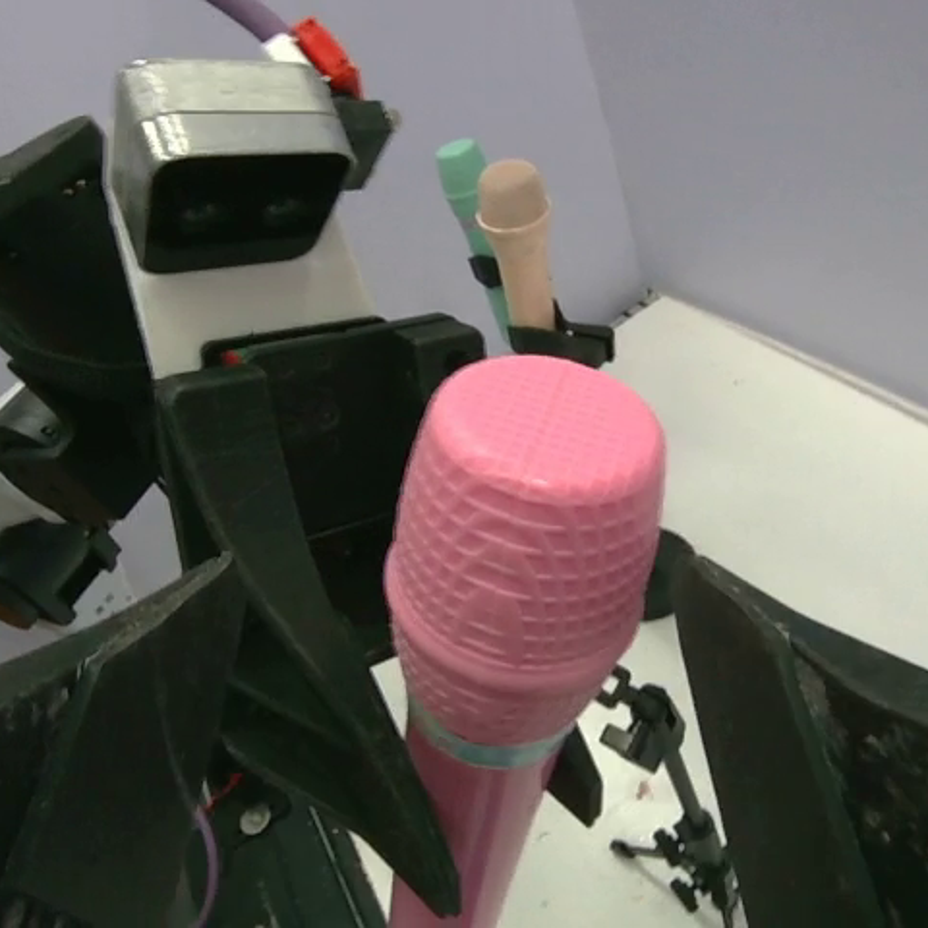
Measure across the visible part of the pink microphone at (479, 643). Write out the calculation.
Actual size: about 3.5 cm
Endpoints: (393, 626), (607, 670)
Size in pixels = sqrt((607 - 393)^2 + (670 - 626)^2) = 218 px
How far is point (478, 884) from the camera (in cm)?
15.8
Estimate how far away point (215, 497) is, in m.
0.153
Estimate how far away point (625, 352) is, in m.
1.036
